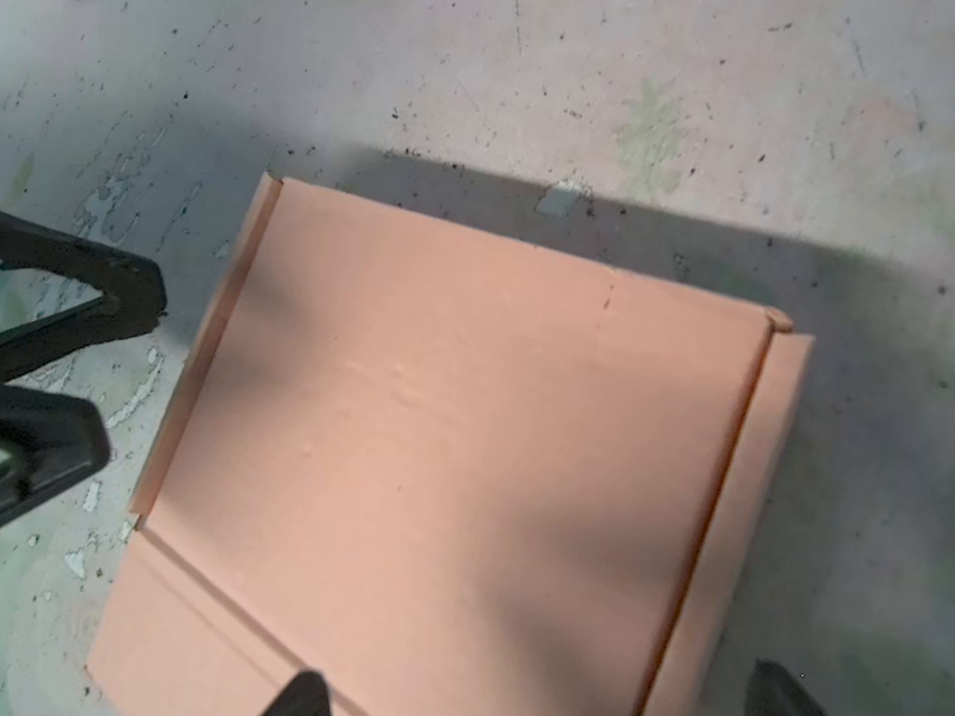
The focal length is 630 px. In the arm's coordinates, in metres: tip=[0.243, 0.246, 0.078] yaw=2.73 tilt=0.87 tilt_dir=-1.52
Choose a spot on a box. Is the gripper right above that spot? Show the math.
Box: at (459, 467)
Going straight down, the gripper lands at: (584, 672)
Offset right in the image ≈ -0.026 m
Offset up in the image ≈ 0.035 m
Image right, in the arm's axes = (cos(yaw), sin(yaw)) = (cos(2.73), sin(2.73)) = (-0.916, 0.400)
Image up, in the arm's axes = (-sin(yaw), cos(yaw)) = (-0.400, -0.916)
Move = offset right × image right + offset up × image up = -0.026 × (-0.916, 0.400) + 0.035 × (-0.400, -0.916) = (0.010, -0.042) m
New position = tip + move = (0.243, 0.246) + (0.010, -0.042) = (0.253, 0.204) m
Length of the move = √(0.010² + (-0.042)²) = 0.043 m
Lined up (within 0.02 m)? 0.043 ≥ 0.02, so no
